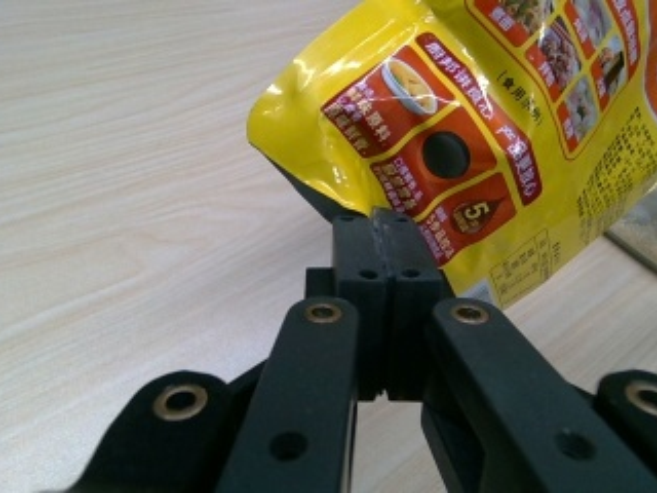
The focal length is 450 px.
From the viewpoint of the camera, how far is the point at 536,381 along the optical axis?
5.8cm

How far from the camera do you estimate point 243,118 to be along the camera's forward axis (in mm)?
285

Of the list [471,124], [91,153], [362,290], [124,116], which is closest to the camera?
[362,290]

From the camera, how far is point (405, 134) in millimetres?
104

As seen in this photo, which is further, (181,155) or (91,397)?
(181,155)

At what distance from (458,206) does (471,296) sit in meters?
0.028

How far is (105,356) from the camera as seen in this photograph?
169 mm

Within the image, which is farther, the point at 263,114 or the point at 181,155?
the point at 181,155

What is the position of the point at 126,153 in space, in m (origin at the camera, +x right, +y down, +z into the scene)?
(-0.113, -0.052, 0.252)

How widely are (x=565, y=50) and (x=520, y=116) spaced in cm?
2.0

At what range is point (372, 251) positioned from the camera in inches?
3.59

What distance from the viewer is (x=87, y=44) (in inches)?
13.18

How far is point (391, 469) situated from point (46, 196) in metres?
0.203

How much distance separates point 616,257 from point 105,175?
0.886 ft

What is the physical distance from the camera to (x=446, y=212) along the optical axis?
11.1 cm

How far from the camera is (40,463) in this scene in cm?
14.3

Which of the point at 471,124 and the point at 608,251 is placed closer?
the point at 471,124

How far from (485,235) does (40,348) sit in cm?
16.4

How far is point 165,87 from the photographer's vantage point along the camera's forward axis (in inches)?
11.90

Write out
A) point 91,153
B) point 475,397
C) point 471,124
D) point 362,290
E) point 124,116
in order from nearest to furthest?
1. point 475,397
2. point 362,290
3. point 471,124
4. point 91,153
5. point 124,116

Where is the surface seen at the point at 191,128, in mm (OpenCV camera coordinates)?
(-82, -71, 272)

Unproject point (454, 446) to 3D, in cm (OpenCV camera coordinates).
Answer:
(2.1, 3.3, 7.2)

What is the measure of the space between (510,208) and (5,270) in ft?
0.659
